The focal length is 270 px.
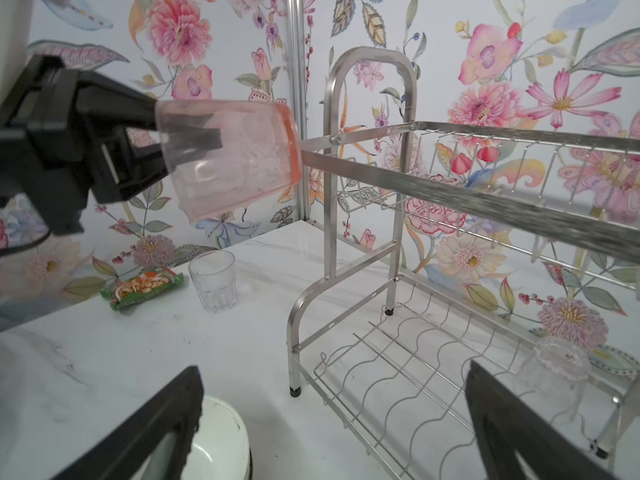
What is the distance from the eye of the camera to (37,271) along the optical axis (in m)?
0.570

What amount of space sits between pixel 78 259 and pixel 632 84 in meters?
1.001

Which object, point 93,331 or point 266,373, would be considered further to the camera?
point 93,331

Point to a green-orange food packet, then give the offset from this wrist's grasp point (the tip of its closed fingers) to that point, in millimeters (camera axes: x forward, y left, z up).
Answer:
[144,286], offset (474, 360, -41)

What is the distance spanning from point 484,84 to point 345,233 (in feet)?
1.645

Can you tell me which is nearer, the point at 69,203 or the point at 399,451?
the point at 69,203

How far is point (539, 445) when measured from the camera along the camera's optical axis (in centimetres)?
6.2

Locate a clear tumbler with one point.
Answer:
[555, 374]

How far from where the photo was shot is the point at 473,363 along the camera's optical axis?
0.092 m

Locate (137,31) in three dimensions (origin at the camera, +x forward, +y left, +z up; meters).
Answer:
(0.530, 0.361, 0.388)

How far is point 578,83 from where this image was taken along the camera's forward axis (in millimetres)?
366

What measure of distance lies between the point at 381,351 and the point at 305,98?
677 mm

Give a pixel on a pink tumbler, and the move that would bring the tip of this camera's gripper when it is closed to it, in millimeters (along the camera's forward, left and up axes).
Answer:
(231, 158), offset (69, 57, 93)

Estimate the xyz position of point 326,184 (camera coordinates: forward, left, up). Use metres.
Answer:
(0.314, -0.008, 0.062)

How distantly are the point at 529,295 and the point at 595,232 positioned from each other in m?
0.505

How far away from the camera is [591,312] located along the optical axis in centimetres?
43.8

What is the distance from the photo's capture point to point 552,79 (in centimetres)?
38.5

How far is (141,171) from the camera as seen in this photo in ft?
0.649

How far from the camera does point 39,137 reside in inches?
5.35

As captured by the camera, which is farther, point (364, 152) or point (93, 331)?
point (364, 152)
